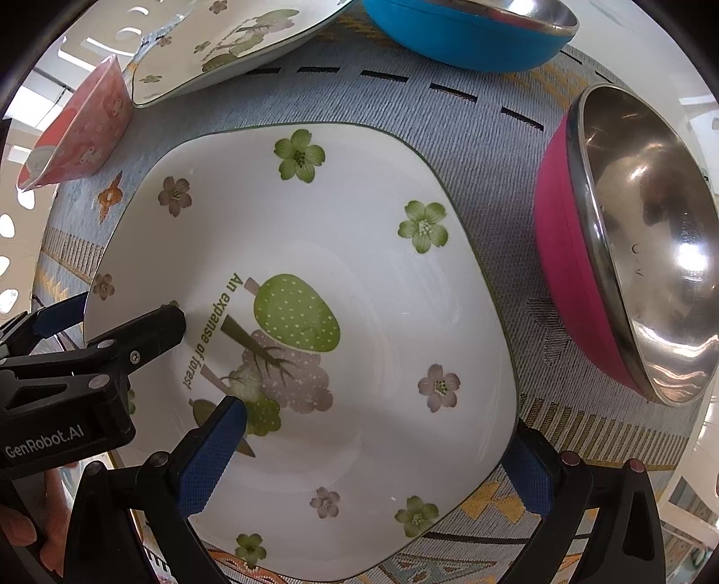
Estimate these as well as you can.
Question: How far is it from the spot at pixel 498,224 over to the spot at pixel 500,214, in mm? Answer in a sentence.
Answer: The real-world distance between the spot at pixel 498,224 and the spot at pixel 500,214 is approximately 5mm.

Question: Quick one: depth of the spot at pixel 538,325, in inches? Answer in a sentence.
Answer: From the viewpoint of this photo, the spot at pixel 538,325 is 4.4in away.

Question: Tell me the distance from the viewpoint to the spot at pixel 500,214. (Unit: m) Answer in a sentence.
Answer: The camera is separated from the spot at pixel 500,214 by 0.111m.

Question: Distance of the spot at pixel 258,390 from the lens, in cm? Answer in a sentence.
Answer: From the lens, the spot at pixel 258,390 is about 11.0cm away.

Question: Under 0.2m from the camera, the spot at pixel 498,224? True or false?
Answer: True

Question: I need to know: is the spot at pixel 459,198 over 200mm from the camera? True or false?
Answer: False

